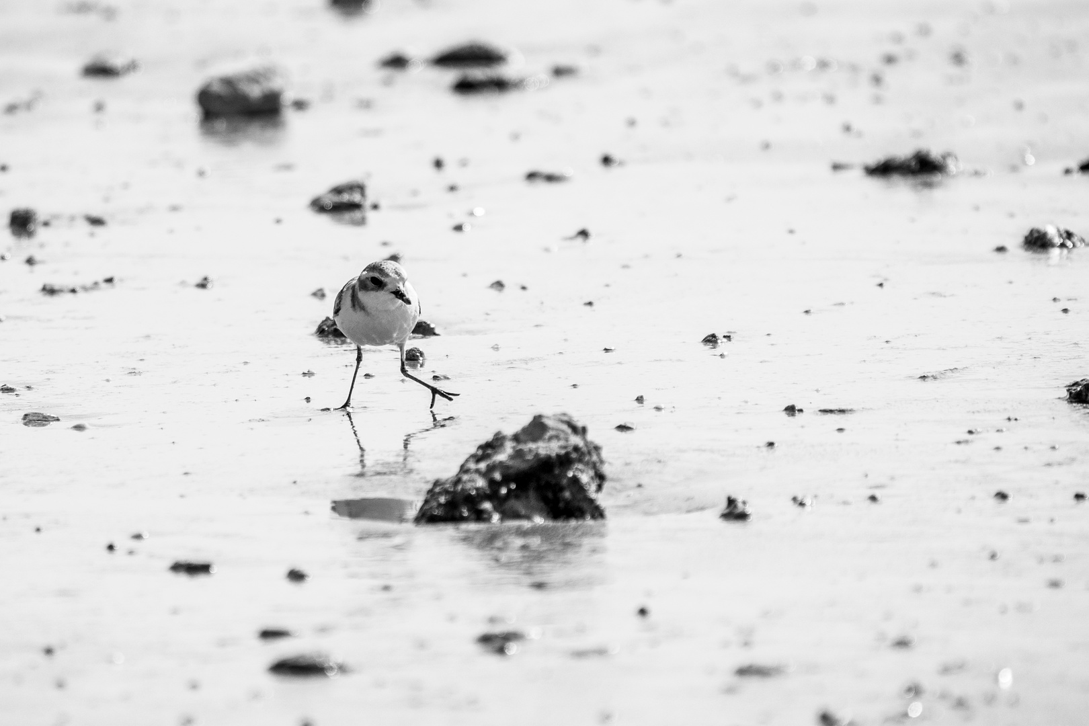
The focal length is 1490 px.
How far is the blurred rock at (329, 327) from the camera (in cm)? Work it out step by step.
Opposite edges: (314, 333), (343, 333)
True size ~ 19.8 cm
Size in the image = 343 - 314 = 29 px
Distance = focal length * true size / size in the image = 1490 * 19.8 / 29 = 1017.3 cm
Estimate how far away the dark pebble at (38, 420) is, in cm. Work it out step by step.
Opposite edges: (22, 419), (59, 419)
True size ~ 20.7 cm
Size in the image = 59 - 22 = 37 px
Distance = focal length * true size / size in the image = 1490 * 20.7 / 37 = 833.6 cm
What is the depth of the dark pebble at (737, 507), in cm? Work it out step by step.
Opposite edges: (720, 514), (750, 514)
True size ~ 13.5 cm
Size in the image = 750 - 720 = 30 px
Distance = focal length * true size / size in the image = 1490 * 13.5 / 30 = 670.5 cm
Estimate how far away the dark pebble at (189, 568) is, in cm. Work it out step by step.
Opposite edges: (169, 567), (214, 569)
True size ~ 18.8 cm
Size in the image = sqrt((214 - 169)**2 + (569 - 567)**2) = 45 px
Distance = focal length * true size / size in the image = 1490 * 18.8 / 45 = 622.5 cm
